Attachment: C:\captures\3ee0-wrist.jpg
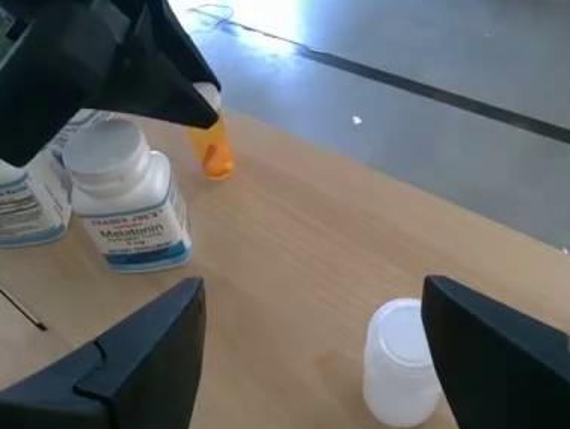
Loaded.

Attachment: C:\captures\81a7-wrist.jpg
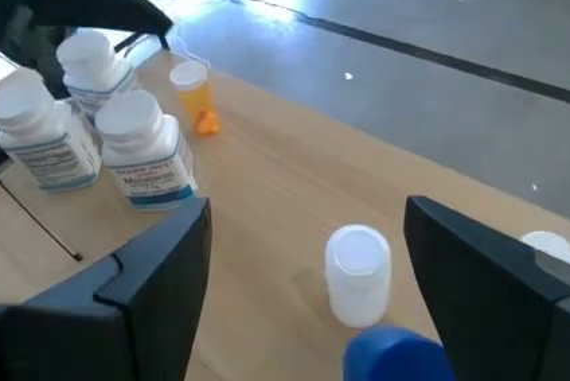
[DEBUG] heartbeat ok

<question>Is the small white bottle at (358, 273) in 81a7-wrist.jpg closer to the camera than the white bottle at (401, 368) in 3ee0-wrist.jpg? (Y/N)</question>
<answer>N.</answer>
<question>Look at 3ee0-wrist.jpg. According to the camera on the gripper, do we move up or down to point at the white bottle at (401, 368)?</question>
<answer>Down.</answer>
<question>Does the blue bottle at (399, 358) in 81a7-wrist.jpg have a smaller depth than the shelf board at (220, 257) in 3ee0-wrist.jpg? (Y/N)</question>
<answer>Y.</answer>
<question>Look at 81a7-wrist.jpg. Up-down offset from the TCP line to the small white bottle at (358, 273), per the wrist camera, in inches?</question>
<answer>Down 2.9 in.</answer>
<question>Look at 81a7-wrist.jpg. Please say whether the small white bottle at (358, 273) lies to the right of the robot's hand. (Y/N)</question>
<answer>Y.</answer>
